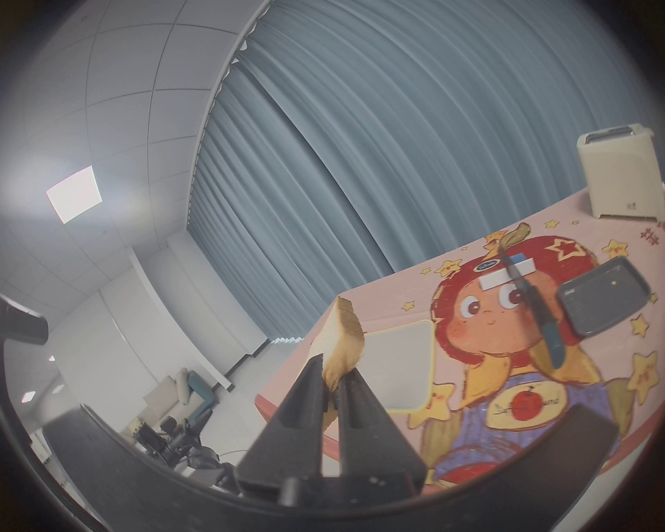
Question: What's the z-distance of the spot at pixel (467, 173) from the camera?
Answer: 2.3 ft

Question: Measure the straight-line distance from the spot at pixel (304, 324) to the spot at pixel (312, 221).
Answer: 4.7 ft

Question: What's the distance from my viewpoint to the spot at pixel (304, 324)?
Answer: 7.4 ft

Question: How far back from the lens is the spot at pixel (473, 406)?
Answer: 0.5 ft

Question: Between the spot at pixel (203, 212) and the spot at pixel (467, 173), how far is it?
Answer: 10.0 ft

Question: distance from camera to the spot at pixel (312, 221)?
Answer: 4.5 ft

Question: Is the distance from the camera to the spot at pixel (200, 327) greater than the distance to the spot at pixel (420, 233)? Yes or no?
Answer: yes

